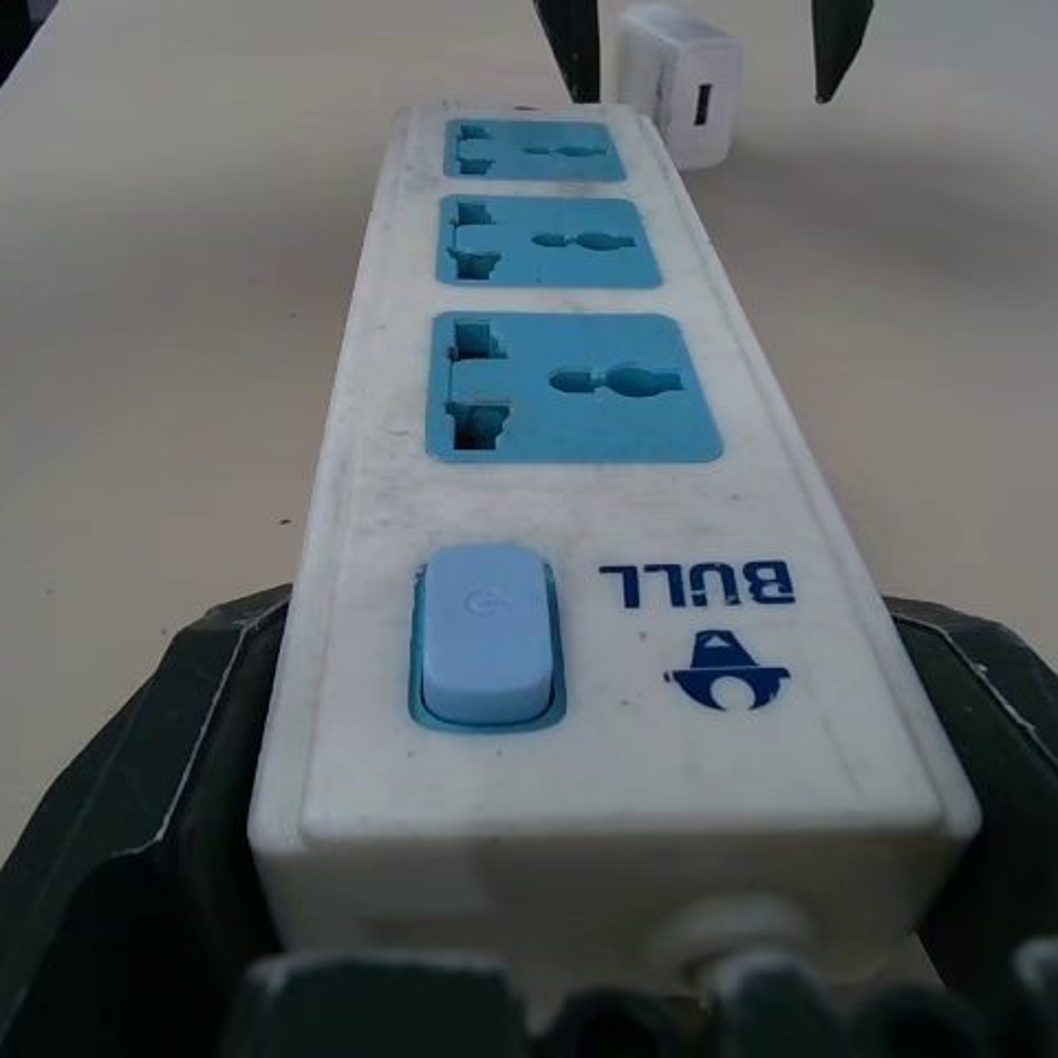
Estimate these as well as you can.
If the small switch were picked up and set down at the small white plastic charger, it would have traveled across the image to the right.
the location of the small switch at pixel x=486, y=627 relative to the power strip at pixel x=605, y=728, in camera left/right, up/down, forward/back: 0.4 inches to the left, 0.3 inches up and 0.1 inches forward
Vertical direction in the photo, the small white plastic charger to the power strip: down.
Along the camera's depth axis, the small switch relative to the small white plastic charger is closer.
